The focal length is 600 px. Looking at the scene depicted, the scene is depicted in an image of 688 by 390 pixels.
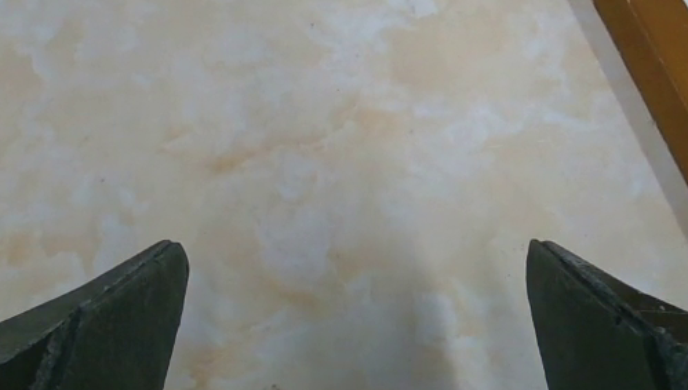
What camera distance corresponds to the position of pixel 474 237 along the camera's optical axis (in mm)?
200

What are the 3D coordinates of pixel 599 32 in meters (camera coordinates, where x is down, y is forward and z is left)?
(-0.065, 0.233, -0.101)

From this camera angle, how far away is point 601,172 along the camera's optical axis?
20.7 cm

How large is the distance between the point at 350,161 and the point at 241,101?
0.166 ft

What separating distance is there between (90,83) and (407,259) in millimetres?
146

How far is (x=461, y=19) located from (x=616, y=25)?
6.0 centimetres

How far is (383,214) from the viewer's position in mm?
206

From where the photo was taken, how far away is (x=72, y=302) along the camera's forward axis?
0.345ft

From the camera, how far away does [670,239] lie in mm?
195

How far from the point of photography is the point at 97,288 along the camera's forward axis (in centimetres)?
11.2

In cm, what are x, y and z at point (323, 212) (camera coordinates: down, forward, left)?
(0.6, 20.8, 0.7)

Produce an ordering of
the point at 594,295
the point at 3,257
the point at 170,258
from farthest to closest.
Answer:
the point at 3,257 > the point at 170,258 > the point at 594,295

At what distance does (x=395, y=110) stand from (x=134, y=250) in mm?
106

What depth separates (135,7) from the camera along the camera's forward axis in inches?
10.07

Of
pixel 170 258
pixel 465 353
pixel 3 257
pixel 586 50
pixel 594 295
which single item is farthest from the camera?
pixel 586 50

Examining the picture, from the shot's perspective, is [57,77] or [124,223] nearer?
[124,223]

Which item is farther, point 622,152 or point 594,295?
point 622,152

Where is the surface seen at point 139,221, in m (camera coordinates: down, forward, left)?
(0.009, 0.211, 0.072)

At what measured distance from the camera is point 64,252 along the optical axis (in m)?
0.208

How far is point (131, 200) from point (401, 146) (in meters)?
0.099

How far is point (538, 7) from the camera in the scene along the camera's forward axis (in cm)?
24.0

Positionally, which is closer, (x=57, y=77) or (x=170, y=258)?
(x=170, y=258)

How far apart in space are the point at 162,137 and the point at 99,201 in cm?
3.3
